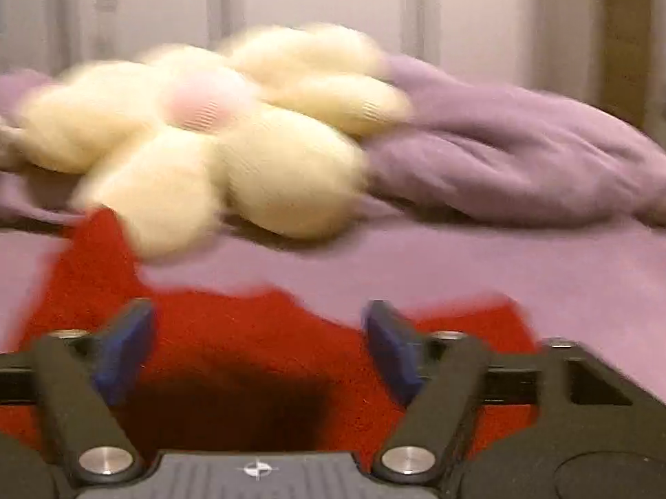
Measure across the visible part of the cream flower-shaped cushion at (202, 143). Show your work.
True size: about 48.5 cm
Edges: (34, 164), (405, 119)
Size in the image = sqrt((405 - 34)^2 + (164 - 119)^2) = 374 px
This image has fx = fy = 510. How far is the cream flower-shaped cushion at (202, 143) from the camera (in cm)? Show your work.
Distance = focal length * true size / size in the image = 510 * 48.5 / 374 = 66.1 cm
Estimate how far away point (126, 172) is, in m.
0.586
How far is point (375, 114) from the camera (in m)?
0.618
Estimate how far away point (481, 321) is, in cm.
32.0
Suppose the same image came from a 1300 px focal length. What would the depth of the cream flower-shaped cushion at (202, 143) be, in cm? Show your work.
Distance = focal length * true size / size in the image = 1300 * 48.5 / 374 = 168.6 cm
